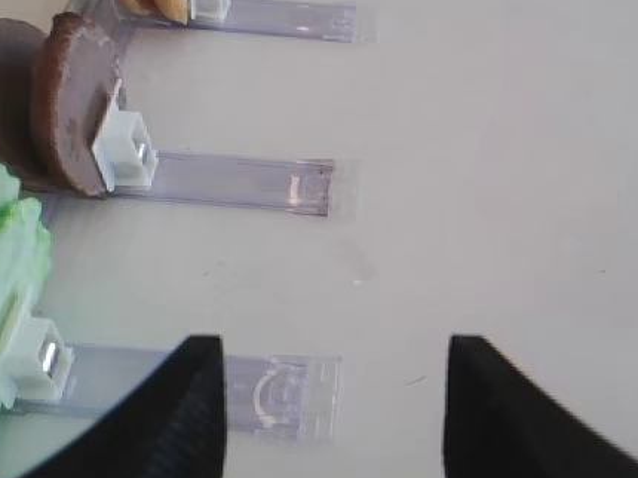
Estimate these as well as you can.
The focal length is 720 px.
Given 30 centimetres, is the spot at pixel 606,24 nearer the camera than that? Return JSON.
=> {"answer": false}
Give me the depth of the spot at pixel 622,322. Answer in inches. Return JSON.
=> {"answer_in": 14.2}
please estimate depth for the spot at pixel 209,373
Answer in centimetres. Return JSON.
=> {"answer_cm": 10.7}
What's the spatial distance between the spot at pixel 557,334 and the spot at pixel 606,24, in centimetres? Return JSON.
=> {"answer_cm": 25.3}
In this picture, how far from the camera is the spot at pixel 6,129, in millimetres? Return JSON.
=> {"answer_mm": 358}
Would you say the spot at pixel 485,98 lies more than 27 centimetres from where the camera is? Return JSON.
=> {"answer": true}
